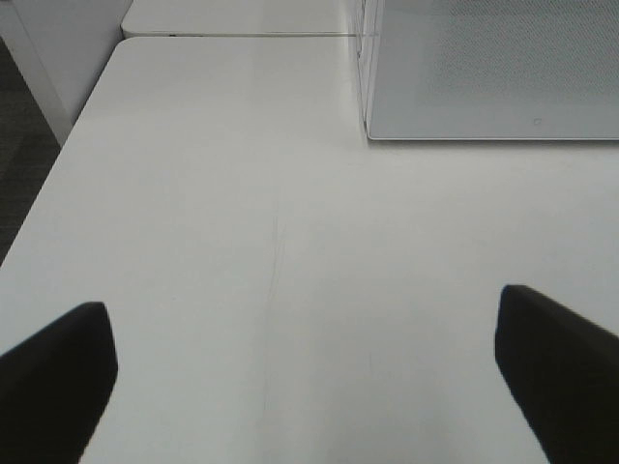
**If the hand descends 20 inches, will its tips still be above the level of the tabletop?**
No

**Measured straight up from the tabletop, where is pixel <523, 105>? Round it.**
It's 2 inches up.

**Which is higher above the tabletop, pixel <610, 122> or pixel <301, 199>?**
Pixel <610, 122> is higher.

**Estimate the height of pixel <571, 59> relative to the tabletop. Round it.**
Its height is 4 inches.

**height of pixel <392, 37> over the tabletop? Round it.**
It's 5 inches up.

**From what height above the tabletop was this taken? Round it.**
It's 14 inches up.

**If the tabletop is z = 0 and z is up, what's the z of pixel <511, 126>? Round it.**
It's 1 inch up.

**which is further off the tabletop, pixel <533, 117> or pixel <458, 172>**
Pixel <533, 117> is higher.

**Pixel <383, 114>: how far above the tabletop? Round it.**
It's 2 inches up.

